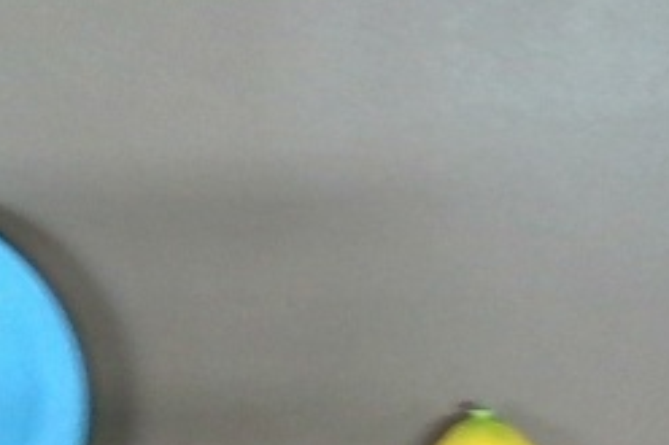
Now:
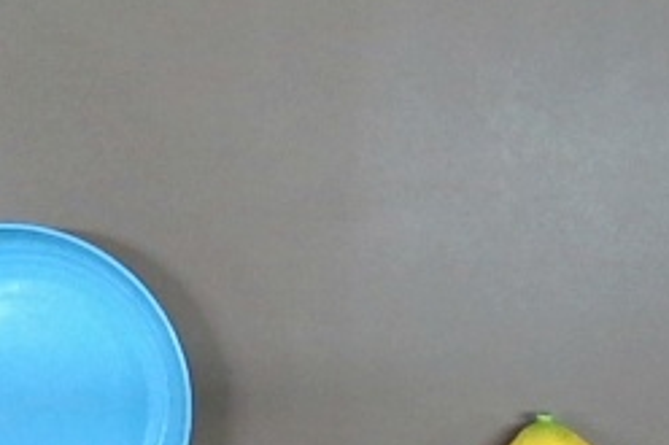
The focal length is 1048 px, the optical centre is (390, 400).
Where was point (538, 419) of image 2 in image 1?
[473, 414]
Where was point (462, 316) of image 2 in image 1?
[393, 294]
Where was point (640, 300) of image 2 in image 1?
[599, 277]
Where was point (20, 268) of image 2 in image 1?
out of view
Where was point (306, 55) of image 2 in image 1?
out of view
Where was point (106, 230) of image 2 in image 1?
out of view
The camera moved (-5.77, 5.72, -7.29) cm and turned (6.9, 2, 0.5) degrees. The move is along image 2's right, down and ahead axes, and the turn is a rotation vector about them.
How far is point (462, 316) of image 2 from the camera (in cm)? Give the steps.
In image 1: (393, 294)
Lens distortion: small
With the camera's turn undone = (393, 294) rotated by (-6.9, -2, -0.5) degrees = (356, 421)
Disparity in x = 356 − 462 = -106 px
Pixels from centre = 356 − 390 = -34 px
Depth = (focal length × move right − pixels from centre × move ahead) / disparity = (1048 × (-5.77) − (-34) × (-7.29)) / (-106) = (-6046.96 − 247.86) / (-106) = -6294.82 / (-106) = 59.4 cm
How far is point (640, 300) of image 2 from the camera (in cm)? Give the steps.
In image 1: (599, 277)
Lens distortion: small
With the camera's turn undone = (599, 277) rotated by (-6.9, -2, -0.5) degrees = (559, 403)
Disparity in y = 403 − 300 = 103 px
Pixels from centre = 403 − 400 = 3 px
Depth = (focal length × move down − pixels from centre × move ahead) / disparity = (1048 × 5.72 − 3 × (-7.29)) / 103 = (5994.56 − (-21.87)) / 103 = 6016.43 / 103 = 58.4 cm
